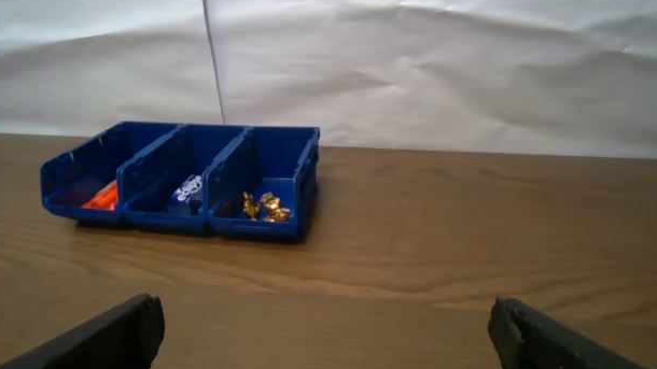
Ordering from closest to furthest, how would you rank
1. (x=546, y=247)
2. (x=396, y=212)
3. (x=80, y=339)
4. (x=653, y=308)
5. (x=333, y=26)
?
(x=80, y=339) → (x=653, y=308) → (x=546, y=247) → (x=396, y=212) → (x=333, y=26)

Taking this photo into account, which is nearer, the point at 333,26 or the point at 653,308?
the point at 653,308

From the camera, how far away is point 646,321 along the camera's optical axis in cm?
29.4

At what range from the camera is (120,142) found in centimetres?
50.3

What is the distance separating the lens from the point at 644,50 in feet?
1.62

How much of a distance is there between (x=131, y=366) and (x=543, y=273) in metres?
0.37

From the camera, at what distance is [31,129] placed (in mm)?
704

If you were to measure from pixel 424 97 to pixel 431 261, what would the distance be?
0.30 meters

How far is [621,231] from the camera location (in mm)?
399

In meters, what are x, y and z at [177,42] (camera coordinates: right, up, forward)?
(-0.244, 0.229, 0.571)

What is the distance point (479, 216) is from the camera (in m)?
0.43

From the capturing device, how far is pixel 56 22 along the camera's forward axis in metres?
0.59

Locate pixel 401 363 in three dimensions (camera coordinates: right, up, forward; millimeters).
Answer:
(56, -137, 266)

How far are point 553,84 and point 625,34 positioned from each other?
0.331 feet

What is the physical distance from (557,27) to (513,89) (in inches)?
3.79

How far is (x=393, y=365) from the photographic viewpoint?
264 millimetres

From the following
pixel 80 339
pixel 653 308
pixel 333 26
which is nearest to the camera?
pixel 80 339

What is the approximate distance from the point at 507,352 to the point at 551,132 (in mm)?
581

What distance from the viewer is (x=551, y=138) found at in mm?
568

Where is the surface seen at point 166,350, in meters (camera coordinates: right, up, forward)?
(-0.130, -0.134, 0.280)

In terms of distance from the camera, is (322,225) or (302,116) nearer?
(322,225)

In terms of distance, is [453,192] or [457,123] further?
[457,123]

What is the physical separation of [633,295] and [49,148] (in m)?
0.87
